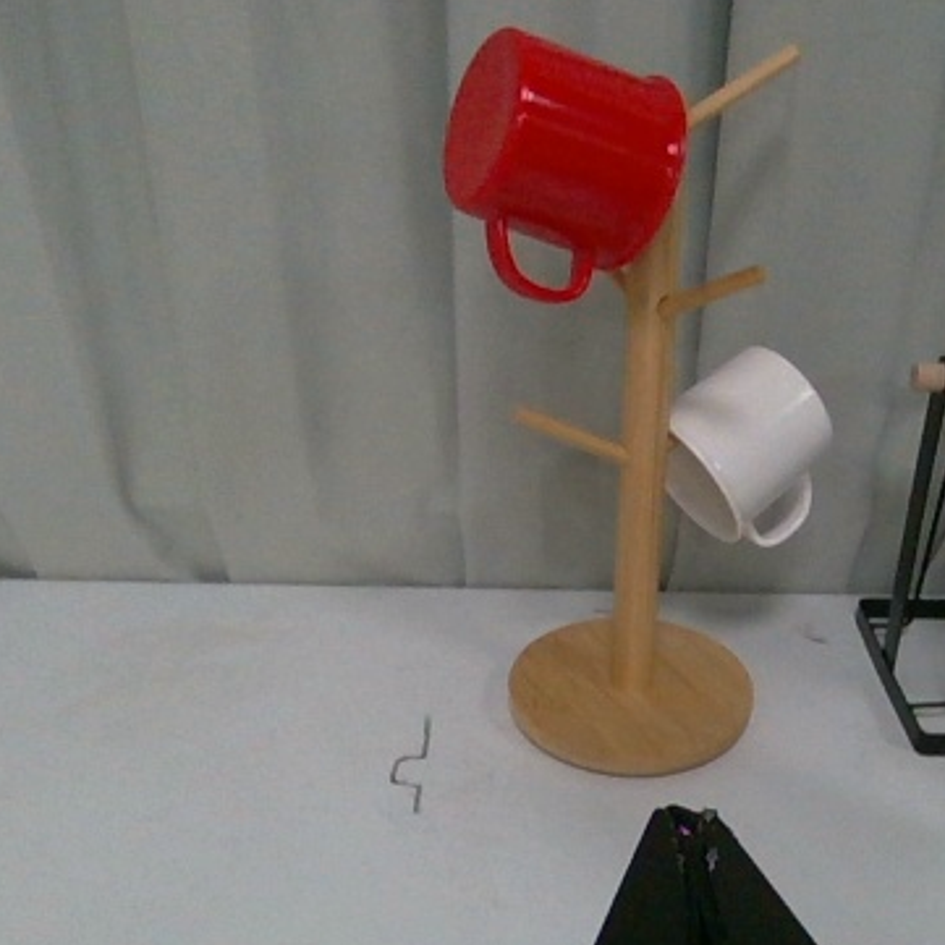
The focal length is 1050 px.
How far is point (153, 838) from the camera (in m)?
0.456
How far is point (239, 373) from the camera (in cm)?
53.5
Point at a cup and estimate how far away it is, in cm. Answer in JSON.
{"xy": [747, 430], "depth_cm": 46.7}
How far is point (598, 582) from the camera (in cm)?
63.9
